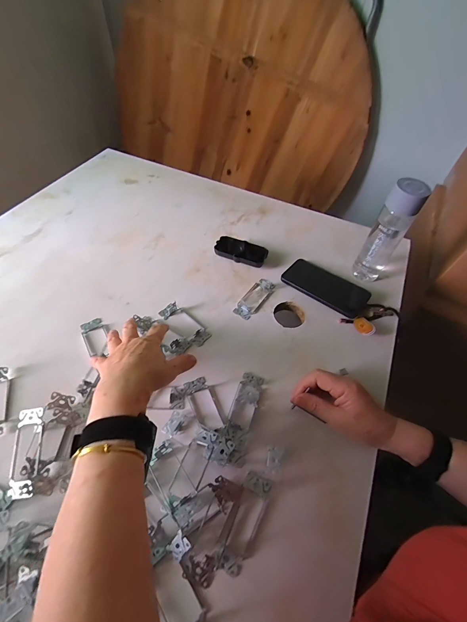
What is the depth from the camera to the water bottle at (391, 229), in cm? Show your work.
Edges: (419, 179), (357, 279)
True size across the view: about 21.4 cm
Size in the image = sqrt((419 - 357)^2 + (279 - 179)^2) = 118 px
Focal length: about 290 px
Depth = focal length * true size / size in the image = 290 * 21.4 / 118 = 52.6 cm
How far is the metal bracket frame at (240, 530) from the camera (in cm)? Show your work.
Edges: (261, 475), (224, 571)
True size across the view: about 12.9 cm
Size in the image = sqrt((261 - 224)^2 + (571 - 475)^2) = 103 px
Depth = focal length * true size / size in the image = 290 * 12.9 / 103 = 36.3 cm
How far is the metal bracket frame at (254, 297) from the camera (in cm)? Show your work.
Edges: (268, 280), (240, 316)
True size across the view: about 9.0 cm
Size in the image = sqrt((268 - 240)^2 + (316 - 280)^2) = 46 px
Depth = focal length * true size / size in the image = 290 * 9.0 / 46 = 56.7 cm
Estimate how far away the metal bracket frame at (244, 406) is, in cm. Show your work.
Edges: (258, 376), (239, 429)
True size across the view: about 8.7 cm
Size in the image = sqrt((258 - 239)^2 + (429 - 376)^2) = 56 px
Depth = focal length * true size / size in the image = 290 * 8.7 / 56 = 45.1 cm
